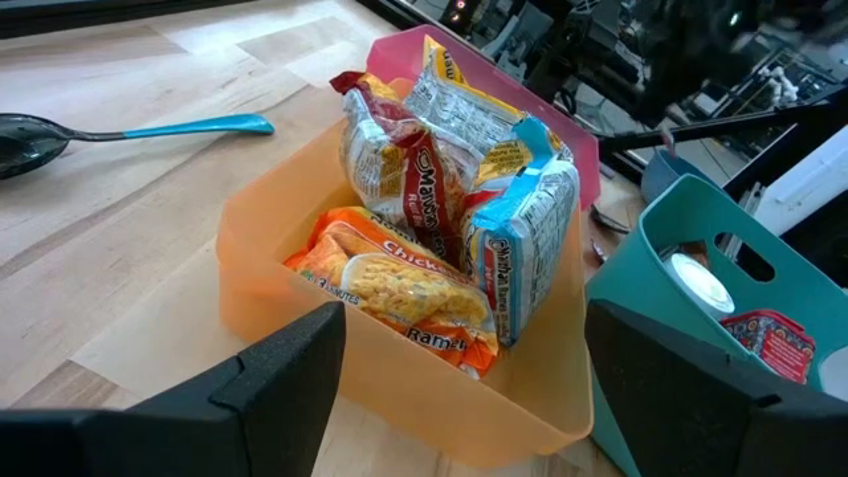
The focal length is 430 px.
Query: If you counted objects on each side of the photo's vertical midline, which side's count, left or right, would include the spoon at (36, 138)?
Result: left
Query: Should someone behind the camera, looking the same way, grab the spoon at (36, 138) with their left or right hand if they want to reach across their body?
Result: right
